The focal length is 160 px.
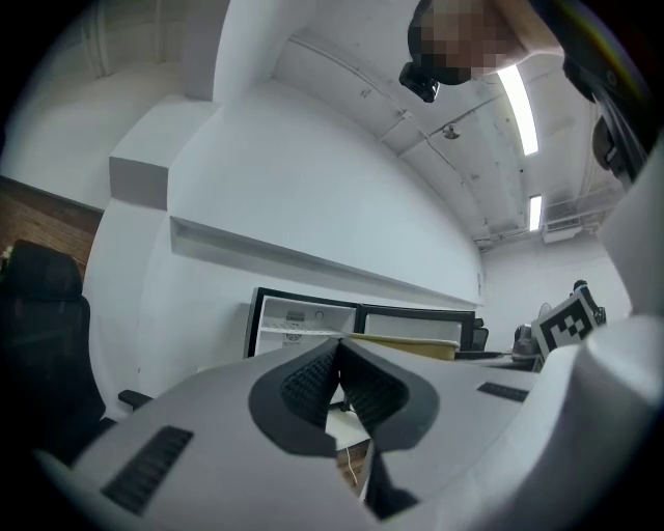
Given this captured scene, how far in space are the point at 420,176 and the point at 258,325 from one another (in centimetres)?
257.3

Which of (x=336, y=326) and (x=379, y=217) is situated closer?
(x=336, y=326)

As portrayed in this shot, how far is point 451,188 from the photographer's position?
6.527ft

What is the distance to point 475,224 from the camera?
8.752 ft

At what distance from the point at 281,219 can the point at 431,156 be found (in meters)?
2.043

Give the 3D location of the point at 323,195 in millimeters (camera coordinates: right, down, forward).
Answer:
(-72, -459, 994)

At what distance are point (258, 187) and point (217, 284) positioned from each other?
58.1cm

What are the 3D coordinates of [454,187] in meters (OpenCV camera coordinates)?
(1.889, -1.205, 1.945)

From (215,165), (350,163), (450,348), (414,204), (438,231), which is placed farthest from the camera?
(438,231)

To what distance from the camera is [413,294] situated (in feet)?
5.349

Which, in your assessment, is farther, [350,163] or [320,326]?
[350,163]

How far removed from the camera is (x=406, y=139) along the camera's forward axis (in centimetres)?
145.5

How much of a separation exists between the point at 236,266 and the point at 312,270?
1.558 ft

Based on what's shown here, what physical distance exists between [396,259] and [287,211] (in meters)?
0.962

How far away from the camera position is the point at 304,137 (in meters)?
0.984

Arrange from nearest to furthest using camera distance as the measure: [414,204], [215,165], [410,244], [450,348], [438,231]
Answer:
[450,348] < [215,165] < [410,244] < [414,204] < [438,231]

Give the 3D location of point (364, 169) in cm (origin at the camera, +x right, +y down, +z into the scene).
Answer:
(27.6, -85.4, 127.4)

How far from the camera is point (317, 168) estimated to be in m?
1.007

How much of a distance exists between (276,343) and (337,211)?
0.874m

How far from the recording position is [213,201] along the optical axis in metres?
0.641

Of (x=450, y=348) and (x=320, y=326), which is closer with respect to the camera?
(x=450, y=348)

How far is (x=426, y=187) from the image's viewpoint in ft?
6.525

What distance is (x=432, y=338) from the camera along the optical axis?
1.427ft
